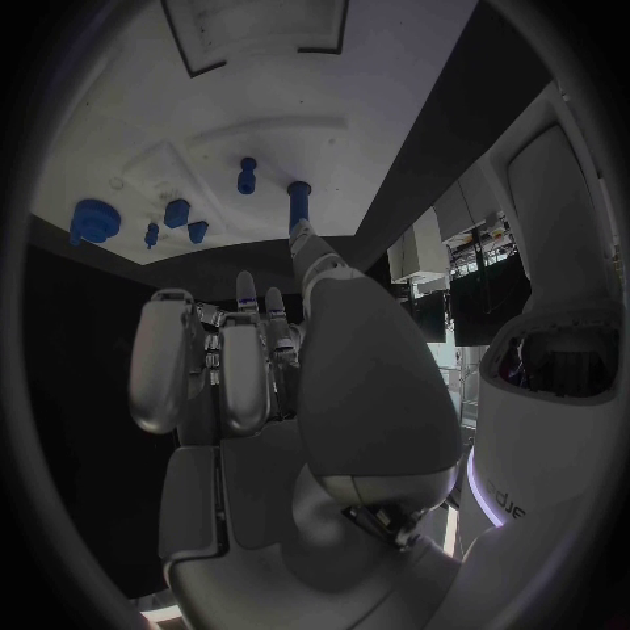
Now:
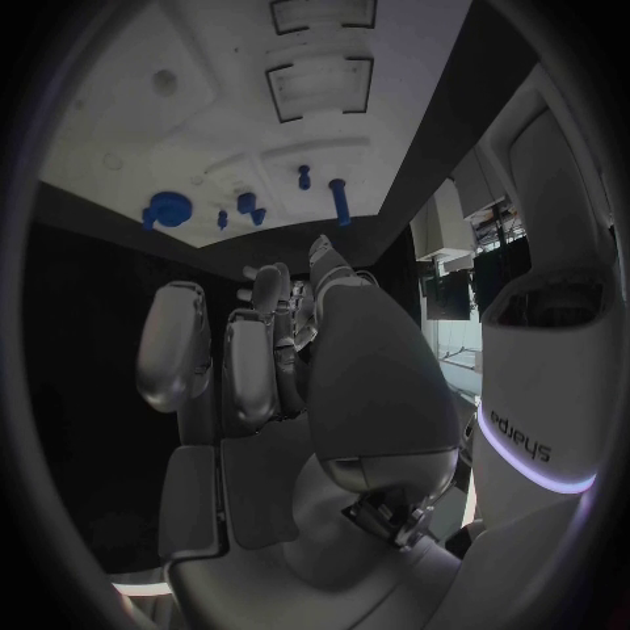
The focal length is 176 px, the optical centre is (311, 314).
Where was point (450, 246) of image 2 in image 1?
[426, 268]
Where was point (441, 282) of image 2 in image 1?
[416, 304]
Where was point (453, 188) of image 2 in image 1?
[430, 211]
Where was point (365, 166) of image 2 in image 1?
[340, 164]
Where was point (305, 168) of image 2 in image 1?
[249, 162]
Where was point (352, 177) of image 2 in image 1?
[321, 181]
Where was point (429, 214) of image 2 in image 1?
[406, 238]
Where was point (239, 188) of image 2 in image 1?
[165, 192]
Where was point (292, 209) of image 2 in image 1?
[243, 223]
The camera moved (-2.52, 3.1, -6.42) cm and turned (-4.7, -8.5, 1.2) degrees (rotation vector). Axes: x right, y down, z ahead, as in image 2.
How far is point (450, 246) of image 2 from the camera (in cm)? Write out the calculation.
In image 1: (426, 268)
Lens distortion: too large to triangulate
Depth by eye ≈ 119.1 cm
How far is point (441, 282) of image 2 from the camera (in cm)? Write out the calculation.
In image 1: (416, 304)
Lens distortion: too large to triangulate
Depth by eye ≈ 145.4 cm
